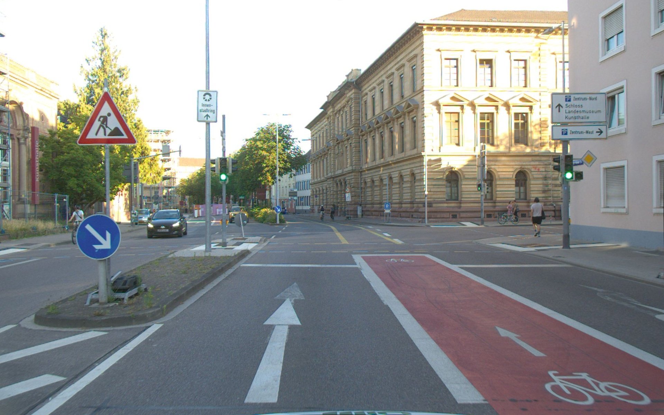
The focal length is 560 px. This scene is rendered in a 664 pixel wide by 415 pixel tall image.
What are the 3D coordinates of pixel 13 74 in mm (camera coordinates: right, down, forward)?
(-20962, -8017, 36098)

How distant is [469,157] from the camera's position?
1913 inches

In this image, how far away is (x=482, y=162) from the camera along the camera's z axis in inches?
1793

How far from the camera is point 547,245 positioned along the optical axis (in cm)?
2040

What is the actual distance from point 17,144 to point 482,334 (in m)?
38.2

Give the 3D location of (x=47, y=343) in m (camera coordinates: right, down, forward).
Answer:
(-3.13, 1.44, 6.03)

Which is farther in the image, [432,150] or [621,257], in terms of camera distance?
[432,150]

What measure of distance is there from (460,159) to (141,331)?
145 ft

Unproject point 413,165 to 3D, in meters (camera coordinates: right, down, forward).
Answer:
(6.89, -3.37, 50.86)

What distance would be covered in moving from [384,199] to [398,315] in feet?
172

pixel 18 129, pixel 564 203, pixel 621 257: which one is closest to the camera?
pixel 621 257

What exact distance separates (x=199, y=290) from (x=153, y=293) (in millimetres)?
1353

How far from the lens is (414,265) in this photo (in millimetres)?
14429

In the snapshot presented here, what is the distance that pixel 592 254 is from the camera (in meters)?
16.8

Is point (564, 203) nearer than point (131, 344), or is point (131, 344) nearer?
point (131, 344)

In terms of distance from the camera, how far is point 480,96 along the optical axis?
48.8 metres

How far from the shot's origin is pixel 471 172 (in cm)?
4864

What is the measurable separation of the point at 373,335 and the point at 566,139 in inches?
587

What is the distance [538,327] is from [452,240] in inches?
714

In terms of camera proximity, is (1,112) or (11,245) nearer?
(11,245)

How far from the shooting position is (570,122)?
62.6 ft

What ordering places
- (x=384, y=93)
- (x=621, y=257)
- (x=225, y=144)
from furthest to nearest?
(x=384, y=93)
(x=225, y=144)
(x=621, y=257)

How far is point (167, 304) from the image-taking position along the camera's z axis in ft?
25.9
